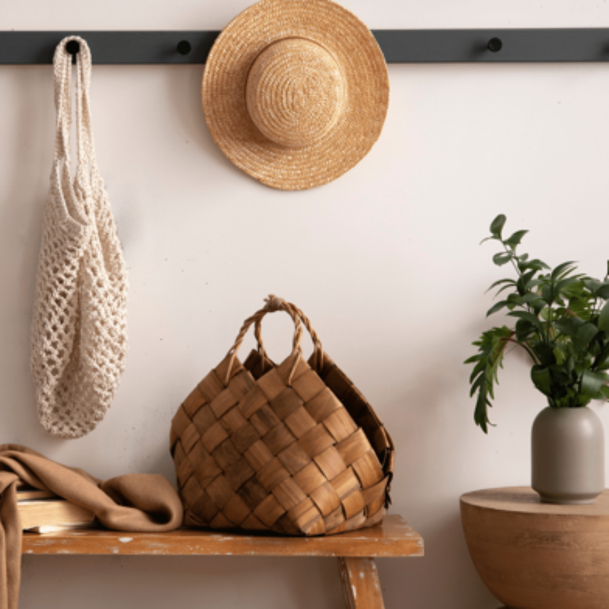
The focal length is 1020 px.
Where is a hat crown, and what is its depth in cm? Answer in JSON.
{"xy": [295, 92], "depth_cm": 167.4}
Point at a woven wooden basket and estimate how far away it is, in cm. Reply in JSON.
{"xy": [280, 441], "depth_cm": 149.8}
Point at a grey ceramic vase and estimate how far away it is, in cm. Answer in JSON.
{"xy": [567, 455], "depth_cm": 155.3}
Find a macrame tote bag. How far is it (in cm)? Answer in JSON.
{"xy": [78, 275], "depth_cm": 167.7}
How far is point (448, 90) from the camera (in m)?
1.765
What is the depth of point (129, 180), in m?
1.775
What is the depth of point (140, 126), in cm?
177.5
